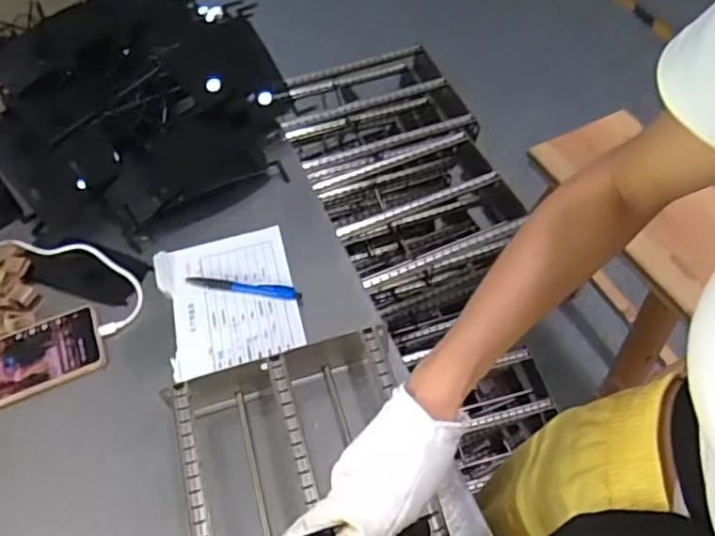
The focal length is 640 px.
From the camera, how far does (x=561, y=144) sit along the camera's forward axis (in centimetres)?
101.6

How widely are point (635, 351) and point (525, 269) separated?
0.617m

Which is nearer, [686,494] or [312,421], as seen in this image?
[686,494]

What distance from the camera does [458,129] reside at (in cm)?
92.6

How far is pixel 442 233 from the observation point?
97.1 cm

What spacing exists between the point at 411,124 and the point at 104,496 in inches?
30.83

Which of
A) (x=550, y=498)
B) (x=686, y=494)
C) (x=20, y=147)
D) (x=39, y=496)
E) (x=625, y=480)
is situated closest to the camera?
(x=686, y=494)

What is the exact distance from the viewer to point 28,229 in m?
0.757

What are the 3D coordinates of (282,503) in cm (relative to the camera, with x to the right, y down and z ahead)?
(-6.8, 21.4, 58.2)

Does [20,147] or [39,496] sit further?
[20,147]

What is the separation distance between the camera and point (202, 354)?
25.09 inches

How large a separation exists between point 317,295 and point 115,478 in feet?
0.852

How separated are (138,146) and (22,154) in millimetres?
164

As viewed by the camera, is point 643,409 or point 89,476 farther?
point 89,476

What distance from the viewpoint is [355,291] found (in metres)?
0.685

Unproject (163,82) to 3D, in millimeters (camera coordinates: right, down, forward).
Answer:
(-242, -231, 797)

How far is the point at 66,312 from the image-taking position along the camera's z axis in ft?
2.199

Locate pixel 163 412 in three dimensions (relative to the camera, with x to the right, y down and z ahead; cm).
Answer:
(-18.5, 13.8, 61.1)

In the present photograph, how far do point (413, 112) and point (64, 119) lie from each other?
53.6 cm

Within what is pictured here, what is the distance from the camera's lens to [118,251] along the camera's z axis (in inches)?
28.05

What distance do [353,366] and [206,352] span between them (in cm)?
14.8

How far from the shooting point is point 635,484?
402 mm

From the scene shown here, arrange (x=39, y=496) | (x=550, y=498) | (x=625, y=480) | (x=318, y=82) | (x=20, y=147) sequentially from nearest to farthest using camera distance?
(x=625, y=480), (x=550, y=498), (x=39, y=496), (x=20, y=147), (x=318, y=82)
